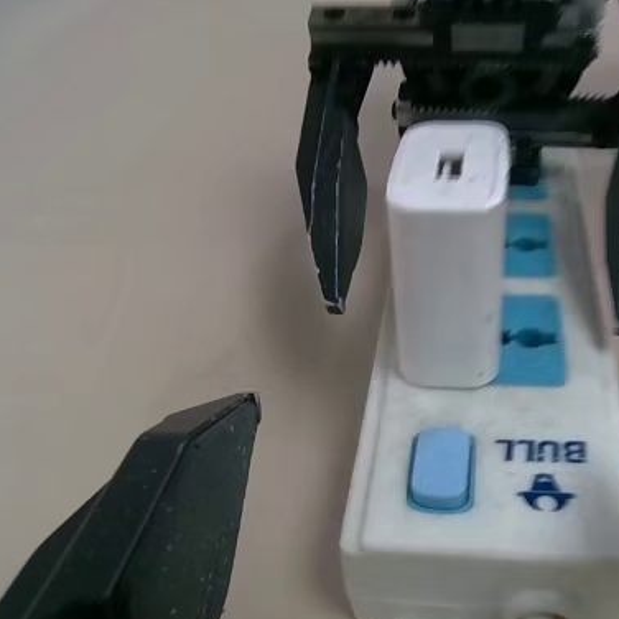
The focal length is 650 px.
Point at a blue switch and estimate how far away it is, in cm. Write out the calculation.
Pixel: (440, 468)
Edge pixels: (410, 467), (472, 471)
Size in the image = sqrt((472 - 410)**2 + (471 - 467)**2) = 62 px
Real size ~ 1.2 cm
Distance from the camera = focal length * real size / size in the image = 650 * 1.2 / 62 = 12.6 cm
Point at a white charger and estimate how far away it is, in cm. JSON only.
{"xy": [443, 269], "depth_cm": 11.9}
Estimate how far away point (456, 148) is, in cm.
12.4
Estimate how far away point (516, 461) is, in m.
0.127
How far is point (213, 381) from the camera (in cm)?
18.8
